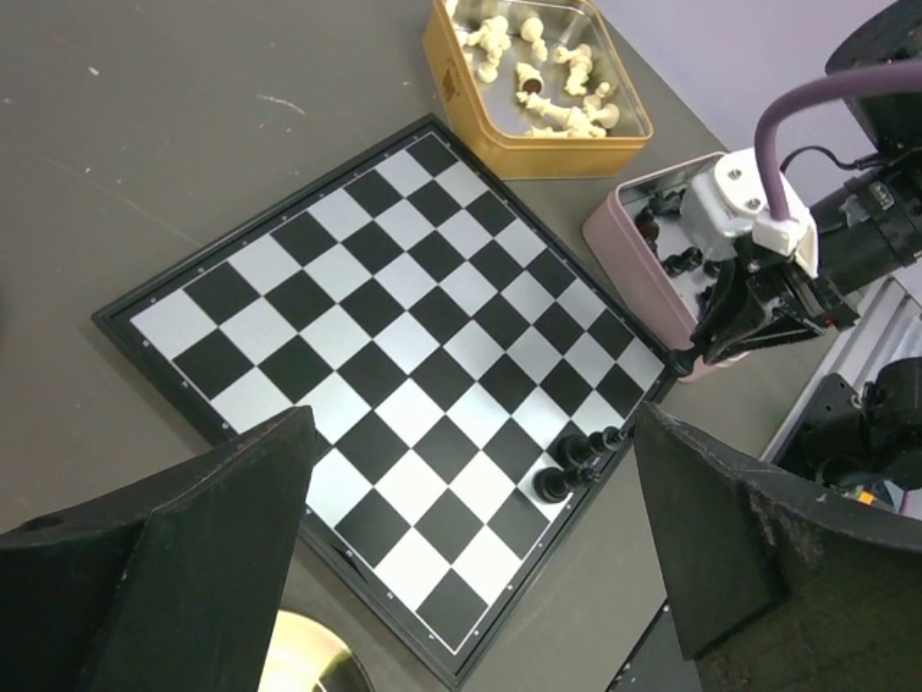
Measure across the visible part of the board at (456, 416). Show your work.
Actual size ≈ 30.9 cm
Edge pixels: (262, 215), (565, 529)
Size in pixels = √((565 - 262)² + (529 - 215)²) = 436 px
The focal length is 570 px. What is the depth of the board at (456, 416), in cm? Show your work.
Depth = focal length · actual size / size in pixels = 570 · 30.9 / 436 = 40.4 cm
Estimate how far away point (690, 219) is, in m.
0.30
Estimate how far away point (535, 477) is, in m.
0.40
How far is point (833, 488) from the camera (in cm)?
49.6
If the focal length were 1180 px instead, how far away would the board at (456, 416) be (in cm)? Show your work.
Depth = focal length · actual size / size in pixels = 1180 · 30.9 / 436 = 83.6 cm
